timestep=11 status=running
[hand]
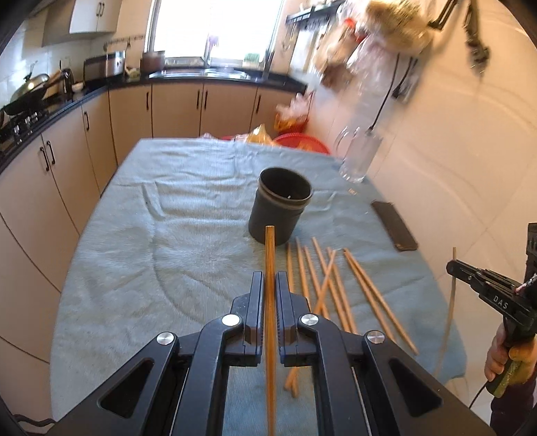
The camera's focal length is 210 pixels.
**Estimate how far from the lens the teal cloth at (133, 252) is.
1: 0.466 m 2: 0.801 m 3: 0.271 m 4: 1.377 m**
3

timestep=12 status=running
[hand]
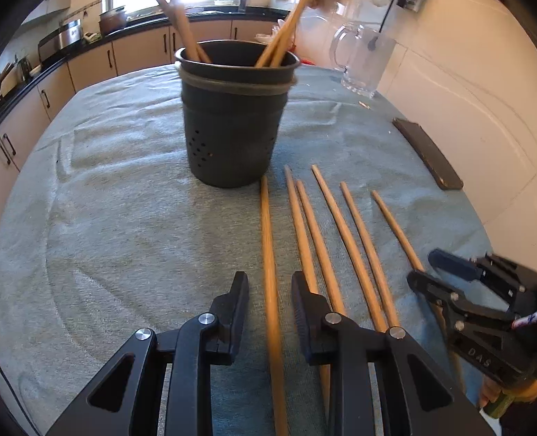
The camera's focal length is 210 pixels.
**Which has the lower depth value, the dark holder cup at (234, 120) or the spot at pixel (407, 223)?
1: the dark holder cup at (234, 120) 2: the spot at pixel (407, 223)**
1

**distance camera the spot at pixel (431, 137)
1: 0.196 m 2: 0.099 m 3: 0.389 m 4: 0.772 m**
3

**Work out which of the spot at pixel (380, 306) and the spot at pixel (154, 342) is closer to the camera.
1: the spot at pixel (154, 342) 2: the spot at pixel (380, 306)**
1

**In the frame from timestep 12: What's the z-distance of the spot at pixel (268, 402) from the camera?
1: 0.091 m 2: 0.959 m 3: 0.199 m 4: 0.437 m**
1

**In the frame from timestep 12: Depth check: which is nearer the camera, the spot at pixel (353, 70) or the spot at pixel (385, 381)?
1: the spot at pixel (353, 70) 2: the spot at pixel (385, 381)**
2

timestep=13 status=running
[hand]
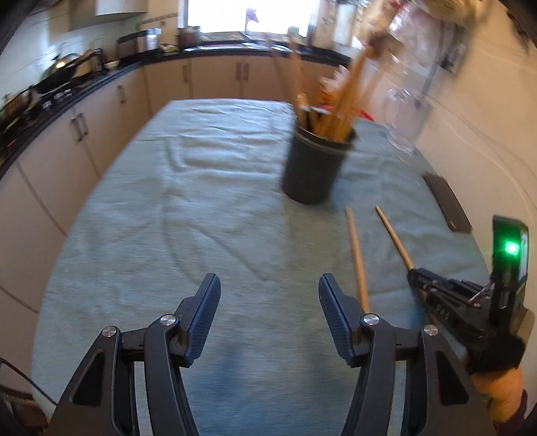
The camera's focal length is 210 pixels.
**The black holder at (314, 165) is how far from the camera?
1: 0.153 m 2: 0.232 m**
2

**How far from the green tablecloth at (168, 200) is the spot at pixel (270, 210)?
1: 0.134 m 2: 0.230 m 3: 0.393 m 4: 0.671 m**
1

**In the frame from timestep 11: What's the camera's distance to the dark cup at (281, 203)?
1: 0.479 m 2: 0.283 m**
2

